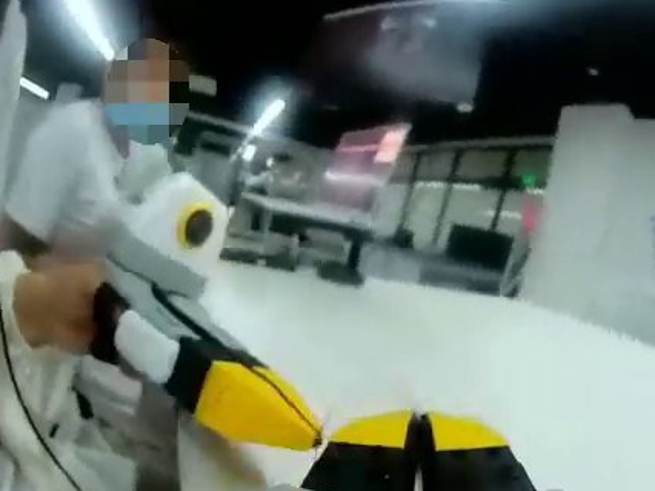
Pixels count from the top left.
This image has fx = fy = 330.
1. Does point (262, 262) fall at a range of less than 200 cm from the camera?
yes
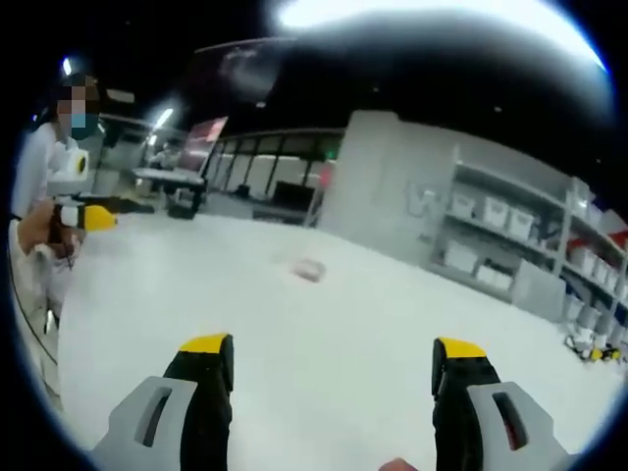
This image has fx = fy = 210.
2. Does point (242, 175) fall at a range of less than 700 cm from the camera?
yes
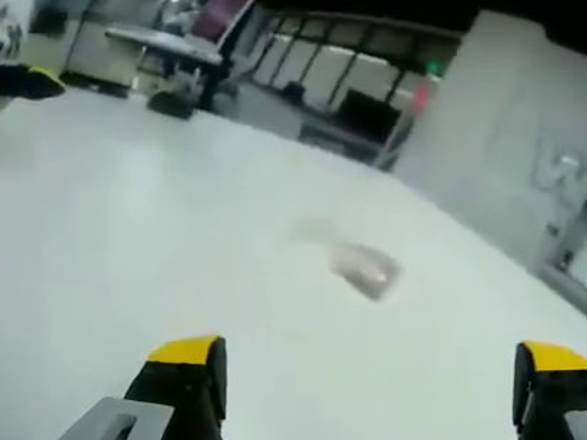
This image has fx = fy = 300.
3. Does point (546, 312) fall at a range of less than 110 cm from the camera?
yes
